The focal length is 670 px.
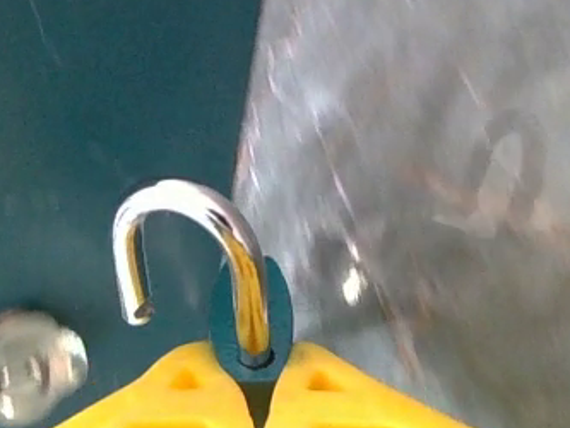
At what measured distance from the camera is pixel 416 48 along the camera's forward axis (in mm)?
90

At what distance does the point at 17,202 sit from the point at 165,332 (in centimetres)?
4.7

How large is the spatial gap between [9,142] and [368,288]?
0.195 ft

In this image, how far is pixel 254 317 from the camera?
0.090m

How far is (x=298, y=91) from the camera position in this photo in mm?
112

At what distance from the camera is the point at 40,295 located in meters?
0.116

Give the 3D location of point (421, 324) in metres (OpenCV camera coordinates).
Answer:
(0.020, 0.016, 0.101)

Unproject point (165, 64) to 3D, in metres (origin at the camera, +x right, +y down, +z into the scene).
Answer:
(-0.020, -0.024, 0.107)

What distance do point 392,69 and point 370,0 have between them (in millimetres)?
11

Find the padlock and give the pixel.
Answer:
(249, 331)

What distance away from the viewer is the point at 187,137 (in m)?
0.117

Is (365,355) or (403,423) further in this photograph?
(365,355)

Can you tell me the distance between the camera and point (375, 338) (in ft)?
0.360

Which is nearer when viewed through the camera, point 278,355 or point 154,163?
point 278,355

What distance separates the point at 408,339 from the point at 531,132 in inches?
1.53

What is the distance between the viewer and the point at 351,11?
0.098m

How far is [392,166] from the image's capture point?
9.9 centimetres

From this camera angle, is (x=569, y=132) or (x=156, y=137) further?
(x=156, y=137)
